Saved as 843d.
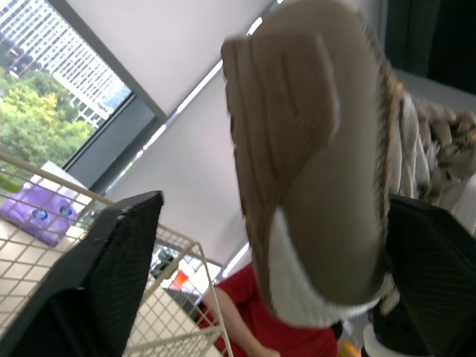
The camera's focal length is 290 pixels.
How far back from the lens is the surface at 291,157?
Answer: Roughly 74mm.
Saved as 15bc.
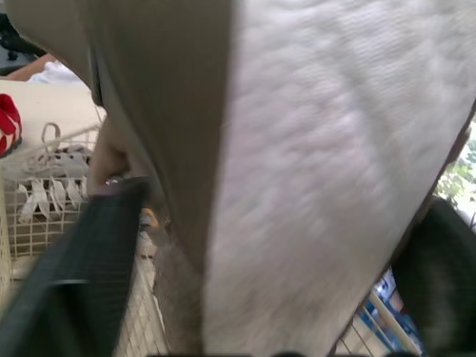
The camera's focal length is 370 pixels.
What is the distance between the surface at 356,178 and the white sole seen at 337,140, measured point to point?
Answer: Estimated: 8mm.
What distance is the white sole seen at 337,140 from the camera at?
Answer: That's 68mm.
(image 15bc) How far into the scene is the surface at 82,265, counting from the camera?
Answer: 66mm, roughly.
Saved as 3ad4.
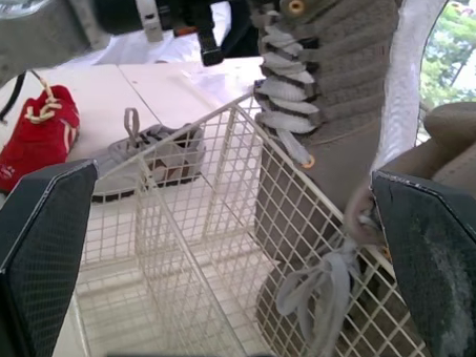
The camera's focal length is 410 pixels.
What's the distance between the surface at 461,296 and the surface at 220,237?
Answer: 350mm
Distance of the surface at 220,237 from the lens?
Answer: About 416mm from the camera.
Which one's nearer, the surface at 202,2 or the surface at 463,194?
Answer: The surface at 463,194 is in front.
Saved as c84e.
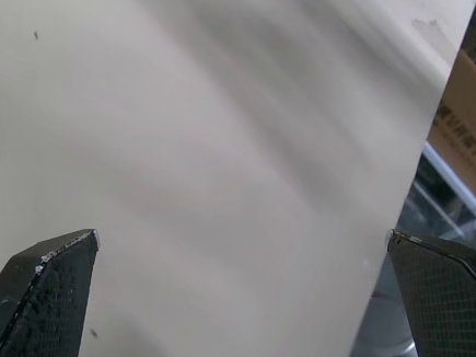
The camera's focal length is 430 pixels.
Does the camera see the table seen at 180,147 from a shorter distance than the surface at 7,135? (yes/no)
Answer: No
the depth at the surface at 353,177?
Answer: 209mm from the camera.
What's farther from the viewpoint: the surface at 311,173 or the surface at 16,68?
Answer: It would be the surface at 311,173.
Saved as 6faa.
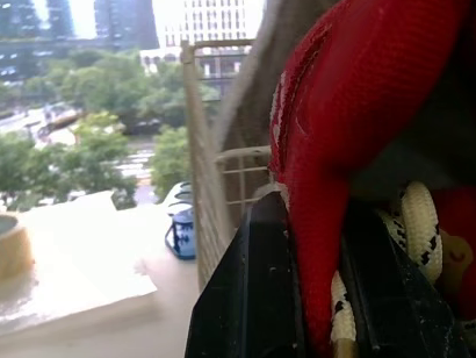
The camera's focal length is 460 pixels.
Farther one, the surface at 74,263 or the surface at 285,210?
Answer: The surface at 74,263 sits farther back.
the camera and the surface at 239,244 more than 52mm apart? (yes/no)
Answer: Yes
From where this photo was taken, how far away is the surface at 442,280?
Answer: It's about 73mm away.
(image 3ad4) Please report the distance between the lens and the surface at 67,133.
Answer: Around 470mm.
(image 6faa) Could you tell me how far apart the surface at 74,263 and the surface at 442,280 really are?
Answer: Close to 466mm.
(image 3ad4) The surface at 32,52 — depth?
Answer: Approximately 222mm.
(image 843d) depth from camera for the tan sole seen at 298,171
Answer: It's about 74mm away.
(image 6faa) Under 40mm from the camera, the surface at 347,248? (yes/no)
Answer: No
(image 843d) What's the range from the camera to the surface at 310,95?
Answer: Looks like 72mm.
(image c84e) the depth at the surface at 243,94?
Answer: Estimated at 190mm.
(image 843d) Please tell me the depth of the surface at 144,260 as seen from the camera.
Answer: Roughly 84mm from the viewpoint.
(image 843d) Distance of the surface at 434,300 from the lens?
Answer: The surface at 434,300 sits about 69mm away.
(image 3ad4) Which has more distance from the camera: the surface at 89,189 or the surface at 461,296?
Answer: The surface at 89,189.
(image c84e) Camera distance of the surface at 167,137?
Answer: 150mm or so.
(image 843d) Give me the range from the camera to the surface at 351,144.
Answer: Estimated at 72mm.
